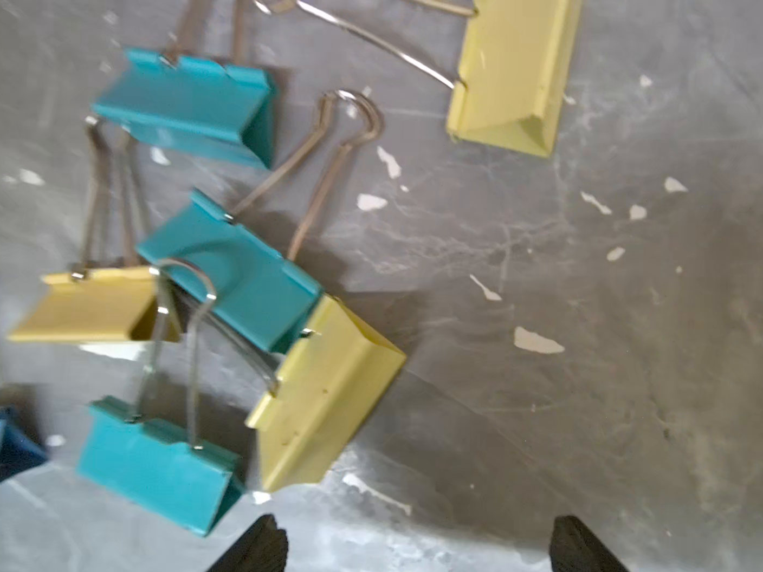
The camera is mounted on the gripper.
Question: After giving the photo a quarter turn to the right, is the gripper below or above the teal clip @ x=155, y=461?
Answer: below

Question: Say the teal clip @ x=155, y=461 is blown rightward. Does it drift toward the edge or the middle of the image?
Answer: the middle

